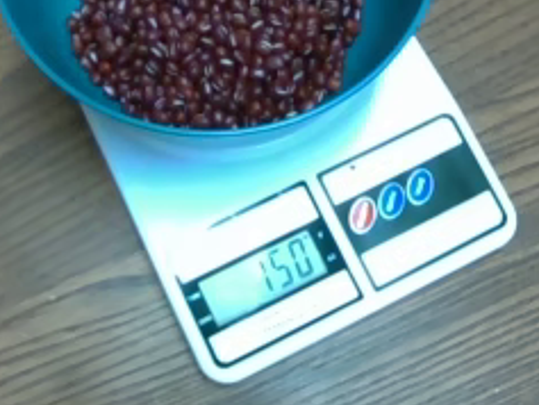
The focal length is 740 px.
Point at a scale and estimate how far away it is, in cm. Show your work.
Location: (303, 221)
Edge pixels: (148, 253), (453, 100)
Size in the image = sqrt((453 - 148)^2 + (253 - 100)^2) = 341 px
True size ≈ 15.3 cm
Distance from the camera = focal length * true size / size in the image = 740 * 15.3 / 341 = 33.2 cm
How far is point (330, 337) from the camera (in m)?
0.322
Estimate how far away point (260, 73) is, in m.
0.297
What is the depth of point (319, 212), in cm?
32.1
